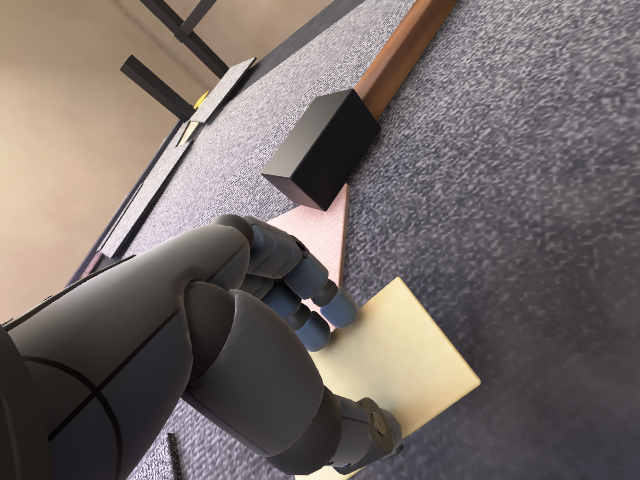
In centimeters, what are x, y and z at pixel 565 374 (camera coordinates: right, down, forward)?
(12.3, 6.8, 16.0)

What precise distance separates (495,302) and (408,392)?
0.347 ft

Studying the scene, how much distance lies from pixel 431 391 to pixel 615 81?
0.26m

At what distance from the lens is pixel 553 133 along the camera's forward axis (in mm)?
233

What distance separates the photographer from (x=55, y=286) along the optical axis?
170.5 cm

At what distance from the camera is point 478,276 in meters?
0.21

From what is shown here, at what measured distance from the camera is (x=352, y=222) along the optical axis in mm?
327

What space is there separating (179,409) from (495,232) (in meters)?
0.36

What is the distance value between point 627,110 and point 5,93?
240.3cm

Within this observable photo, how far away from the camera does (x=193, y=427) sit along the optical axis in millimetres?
323

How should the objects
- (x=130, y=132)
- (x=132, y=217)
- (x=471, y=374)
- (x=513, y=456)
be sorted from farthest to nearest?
(x=130, y=132) → (x=132, y=217) → (x=513, y=456) → (x=471, y=374)

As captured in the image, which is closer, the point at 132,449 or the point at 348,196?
the point at 132,449

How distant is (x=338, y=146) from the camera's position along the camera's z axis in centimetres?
33.9

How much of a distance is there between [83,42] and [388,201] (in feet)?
8.06

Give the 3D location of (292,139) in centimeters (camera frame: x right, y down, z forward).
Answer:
(-3.2, -11.6, 36.5)

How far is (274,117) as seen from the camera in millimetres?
665

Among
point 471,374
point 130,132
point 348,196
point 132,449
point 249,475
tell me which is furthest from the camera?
point 130,132

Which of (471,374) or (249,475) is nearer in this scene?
(471,374)

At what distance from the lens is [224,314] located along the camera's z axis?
0.230 feet

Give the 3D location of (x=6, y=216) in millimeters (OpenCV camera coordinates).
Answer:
(-1571, -118, 1593)

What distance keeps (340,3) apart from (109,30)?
1959 mm

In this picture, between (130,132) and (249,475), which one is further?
(130,132)

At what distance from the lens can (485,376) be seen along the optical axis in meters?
0.18
